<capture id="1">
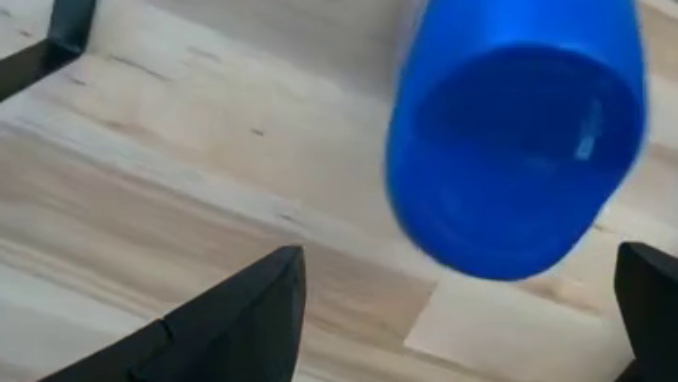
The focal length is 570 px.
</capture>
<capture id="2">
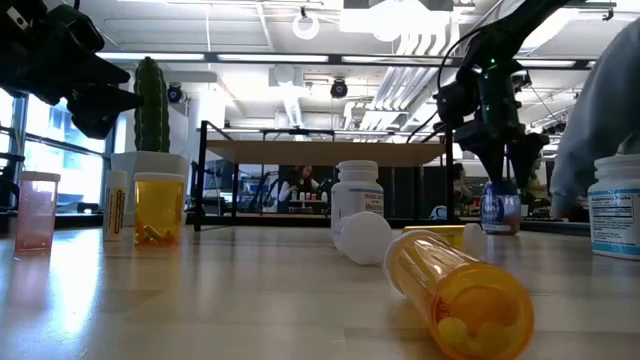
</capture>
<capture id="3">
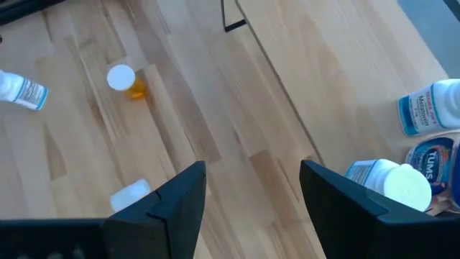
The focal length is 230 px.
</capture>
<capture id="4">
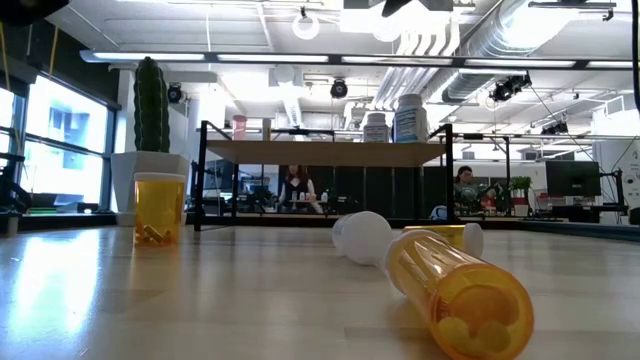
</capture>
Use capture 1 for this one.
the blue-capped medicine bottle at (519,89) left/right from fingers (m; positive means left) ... -0.009
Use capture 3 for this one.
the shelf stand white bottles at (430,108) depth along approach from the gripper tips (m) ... 0.134
